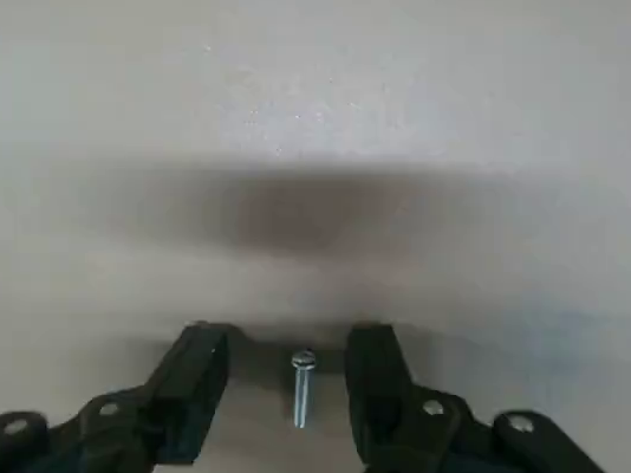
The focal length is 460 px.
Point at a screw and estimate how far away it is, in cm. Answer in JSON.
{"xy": [304, 386], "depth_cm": 16.1}
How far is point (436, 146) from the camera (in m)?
0.154
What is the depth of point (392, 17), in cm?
15.1
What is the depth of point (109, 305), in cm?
16.4
